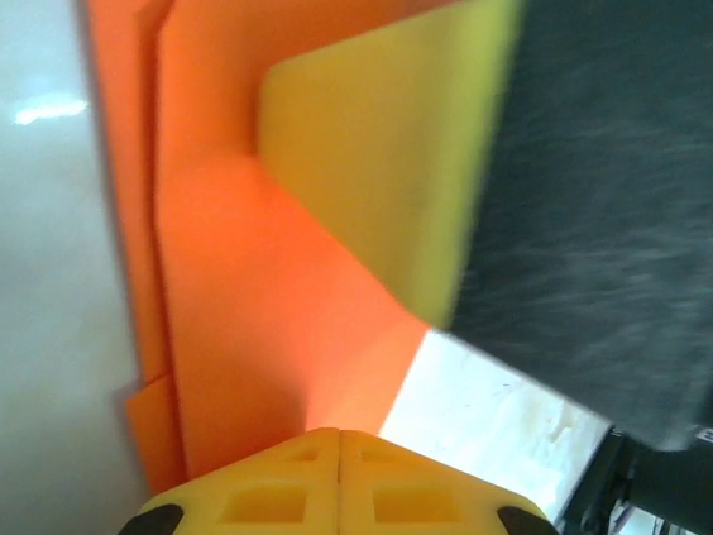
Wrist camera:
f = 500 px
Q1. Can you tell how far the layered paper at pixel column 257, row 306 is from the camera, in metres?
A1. Looks like 0.084 m.

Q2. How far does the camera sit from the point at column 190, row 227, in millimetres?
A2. 71 mm.

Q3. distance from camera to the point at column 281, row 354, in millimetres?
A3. The camera is 91 mm from the point at column 281, row 354.

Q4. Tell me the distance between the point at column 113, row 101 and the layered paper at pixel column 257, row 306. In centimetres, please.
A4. Close to 3.9 cm.

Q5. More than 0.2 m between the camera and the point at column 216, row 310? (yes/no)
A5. No

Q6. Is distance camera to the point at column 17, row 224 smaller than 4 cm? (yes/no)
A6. No

